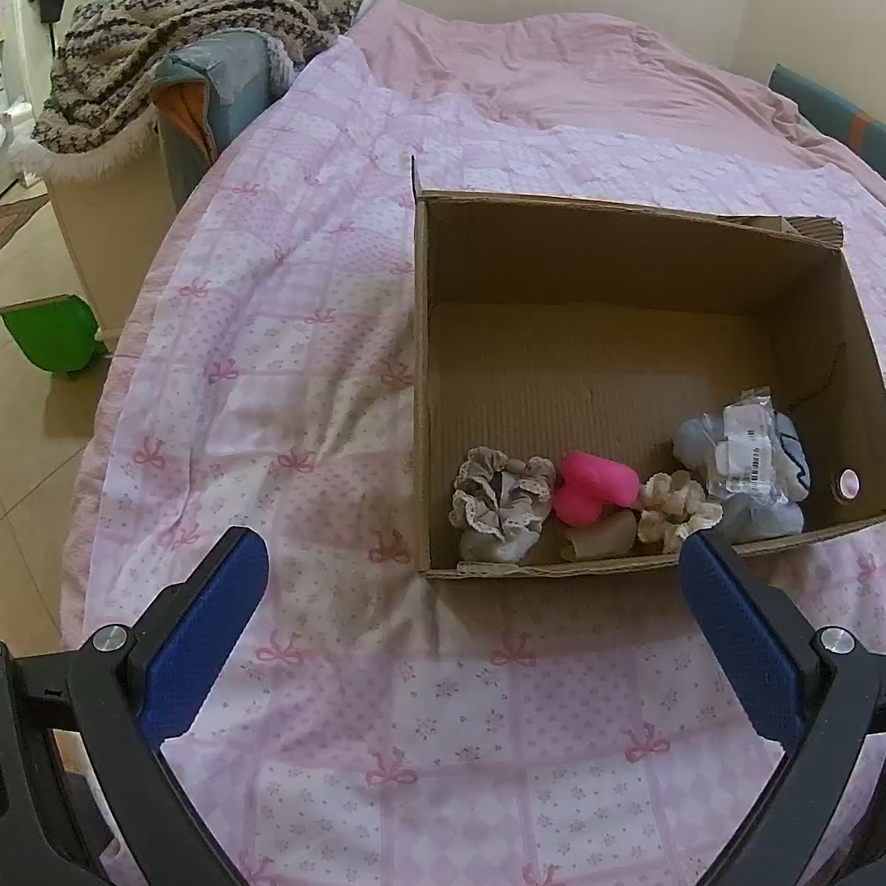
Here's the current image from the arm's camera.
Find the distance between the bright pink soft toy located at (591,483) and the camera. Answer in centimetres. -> Depth: 26.8 centimetres.
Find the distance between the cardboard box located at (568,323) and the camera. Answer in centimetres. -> Depth: 34.7 centimetres.
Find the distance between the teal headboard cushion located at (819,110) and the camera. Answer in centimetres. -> Depth: 106.1 centimetres.
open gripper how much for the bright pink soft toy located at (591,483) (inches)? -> Around 1.8 inches across.
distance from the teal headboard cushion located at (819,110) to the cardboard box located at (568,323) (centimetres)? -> Around 140.0 centimetres, point to point.
